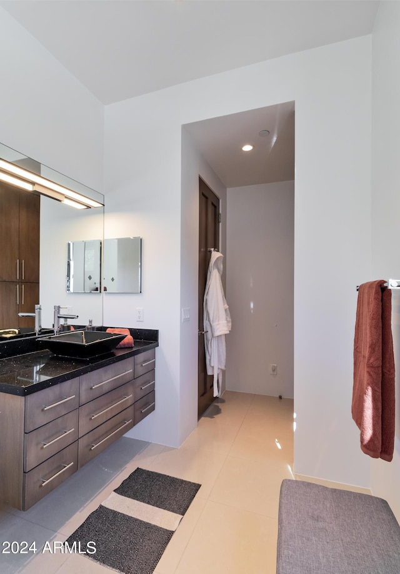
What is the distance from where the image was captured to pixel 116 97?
251 centimetres

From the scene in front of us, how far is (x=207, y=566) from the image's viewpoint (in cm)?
132

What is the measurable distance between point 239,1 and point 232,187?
81.8 inches

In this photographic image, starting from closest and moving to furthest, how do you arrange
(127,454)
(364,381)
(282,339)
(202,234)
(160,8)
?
(364,381) → (160,8) → (127,454) → (202,234) → (282,339)

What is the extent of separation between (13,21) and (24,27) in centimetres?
7

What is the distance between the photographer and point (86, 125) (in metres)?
2.41

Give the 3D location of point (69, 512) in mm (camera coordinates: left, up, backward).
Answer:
(746, -1289, -1610)

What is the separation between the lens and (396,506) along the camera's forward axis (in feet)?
4.40

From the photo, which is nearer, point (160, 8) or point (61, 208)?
point (160, 8)

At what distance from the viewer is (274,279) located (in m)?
3.49

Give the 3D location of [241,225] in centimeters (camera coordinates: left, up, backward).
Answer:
(-54, 80, -366)

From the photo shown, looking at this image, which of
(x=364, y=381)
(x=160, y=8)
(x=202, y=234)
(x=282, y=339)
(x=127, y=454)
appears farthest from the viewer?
(x=282, y=339)

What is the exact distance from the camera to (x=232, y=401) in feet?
10.7

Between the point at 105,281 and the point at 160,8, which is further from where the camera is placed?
the point at 105,281

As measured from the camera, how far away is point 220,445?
2.32 meters

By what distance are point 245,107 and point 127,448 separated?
2.82 meters

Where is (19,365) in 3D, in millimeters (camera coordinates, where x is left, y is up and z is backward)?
(1055, -457, -1641)

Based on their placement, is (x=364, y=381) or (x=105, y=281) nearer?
(x=364, y=381)

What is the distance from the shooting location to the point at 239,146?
2.60 m

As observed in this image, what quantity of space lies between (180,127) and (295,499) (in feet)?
8.23

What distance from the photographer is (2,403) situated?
1.30 meters

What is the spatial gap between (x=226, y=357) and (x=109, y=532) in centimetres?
236

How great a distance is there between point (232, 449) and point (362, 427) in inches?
57.4
